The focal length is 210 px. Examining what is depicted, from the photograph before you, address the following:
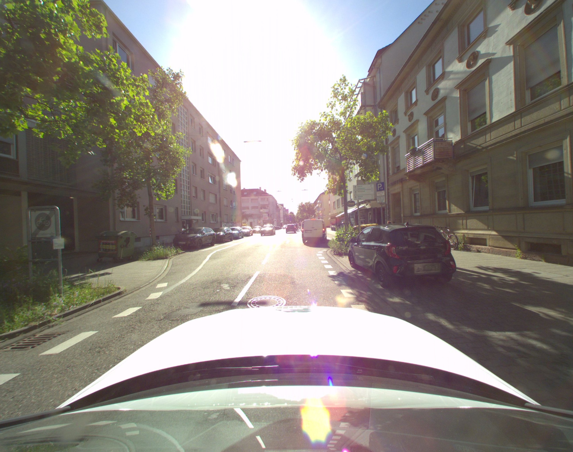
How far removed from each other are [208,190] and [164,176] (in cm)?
1897

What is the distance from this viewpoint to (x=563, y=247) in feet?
19.5

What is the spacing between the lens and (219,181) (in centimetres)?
3340

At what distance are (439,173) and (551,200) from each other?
497cm

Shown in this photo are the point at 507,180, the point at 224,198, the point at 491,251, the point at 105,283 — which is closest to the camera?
the point at 105,283

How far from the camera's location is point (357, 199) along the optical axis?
35.4ft

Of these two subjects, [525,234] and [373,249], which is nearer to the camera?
[373,249]

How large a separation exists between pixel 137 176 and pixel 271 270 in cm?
1098

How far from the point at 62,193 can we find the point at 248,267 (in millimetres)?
11579

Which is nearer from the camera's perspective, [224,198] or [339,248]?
[339,248]

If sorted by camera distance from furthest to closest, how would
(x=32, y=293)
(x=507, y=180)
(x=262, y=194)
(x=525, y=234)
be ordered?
(x=262, y=194)
(x=507, y=180)
(x=525, y=234)
(x=32, y=293)

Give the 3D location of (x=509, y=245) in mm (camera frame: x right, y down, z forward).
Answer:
(7609, 722, 7446)

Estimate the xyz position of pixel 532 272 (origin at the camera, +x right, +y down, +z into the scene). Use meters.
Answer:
(6.22, 1.20, 5.50)

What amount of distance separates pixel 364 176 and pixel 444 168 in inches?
136

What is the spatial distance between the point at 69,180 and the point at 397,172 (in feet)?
70.5

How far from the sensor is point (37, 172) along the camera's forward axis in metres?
11.6

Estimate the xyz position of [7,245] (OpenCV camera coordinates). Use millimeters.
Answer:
(-6876, 510, 5211)

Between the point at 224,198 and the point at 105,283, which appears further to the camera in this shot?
the point at 224,198

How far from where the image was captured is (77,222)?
13564mm

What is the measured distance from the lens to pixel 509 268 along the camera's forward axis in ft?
19.7

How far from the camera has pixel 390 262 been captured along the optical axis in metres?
4.84

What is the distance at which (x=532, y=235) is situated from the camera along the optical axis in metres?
6.72

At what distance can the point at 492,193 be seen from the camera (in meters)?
8.10
